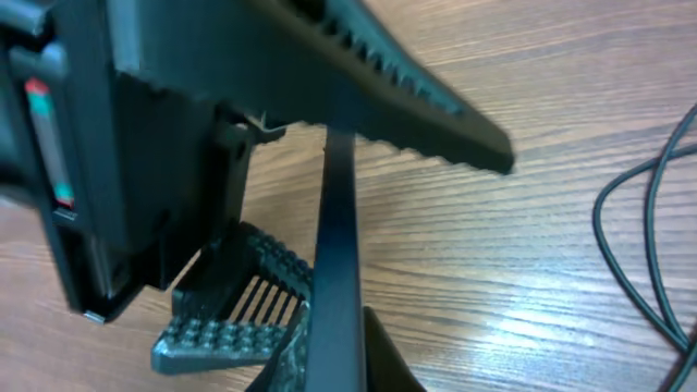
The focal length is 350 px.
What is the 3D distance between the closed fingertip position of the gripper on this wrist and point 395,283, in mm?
190

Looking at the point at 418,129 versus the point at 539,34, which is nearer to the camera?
the point at 418,129

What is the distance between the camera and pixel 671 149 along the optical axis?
24.9 cm

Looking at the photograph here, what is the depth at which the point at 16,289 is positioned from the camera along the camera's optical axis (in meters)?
0.444

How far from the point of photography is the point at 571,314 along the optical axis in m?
0.226

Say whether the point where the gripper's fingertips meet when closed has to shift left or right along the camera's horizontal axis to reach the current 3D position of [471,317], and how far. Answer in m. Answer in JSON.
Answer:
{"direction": "right", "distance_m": 0.088}

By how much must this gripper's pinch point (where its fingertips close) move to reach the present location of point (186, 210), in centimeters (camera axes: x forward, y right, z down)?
(2.5, -5.4, -2.9)

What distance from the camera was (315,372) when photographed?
6.1 cm

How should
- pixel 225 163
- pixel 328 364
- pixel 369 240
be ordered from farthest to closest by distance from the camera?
pixel 369 240 → pixel 225 163 → pixel 328 364

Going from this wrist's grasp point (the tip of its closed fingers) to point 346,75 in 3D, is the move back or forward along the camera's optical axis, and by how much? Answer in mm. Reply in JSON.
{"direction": "back", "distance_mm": 32}

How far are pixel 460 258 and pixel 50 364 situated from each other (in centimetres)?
42.6

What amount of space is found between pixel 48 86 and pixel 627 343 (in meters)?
0.289

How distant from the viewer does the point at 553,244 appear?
0.819 feet

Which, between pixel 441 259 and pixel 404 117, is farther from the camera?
pixel 441 259

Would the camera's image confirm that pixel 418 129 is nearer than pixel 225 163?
Yes

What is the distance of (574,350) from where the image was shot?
21.7 centimetres

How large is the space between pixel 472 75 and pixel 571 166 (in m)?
0.131

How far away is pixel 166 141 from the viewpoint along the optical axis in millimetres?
88

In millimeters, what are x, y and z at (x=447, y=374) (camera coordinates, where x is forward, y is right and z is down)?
(236, 68, 121)

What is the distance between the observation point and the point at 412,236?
0.290 m

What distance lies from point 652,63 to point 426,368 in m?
0.303

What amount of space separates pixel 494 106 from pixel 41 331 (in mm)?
536

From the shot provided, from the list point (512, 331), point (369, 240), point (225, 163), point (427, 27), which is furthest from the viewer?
point (427, 27)

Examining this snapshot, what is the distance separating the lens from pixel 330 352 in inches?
2.49

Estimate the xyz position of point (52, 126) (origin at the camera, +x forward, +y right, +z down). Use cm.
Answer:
(7.3, -6.1, -1.4)

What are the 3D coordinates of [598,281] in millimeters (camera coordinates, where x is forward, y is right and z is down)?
(229, 166, 57)

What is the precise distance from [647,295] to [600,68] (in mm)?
194
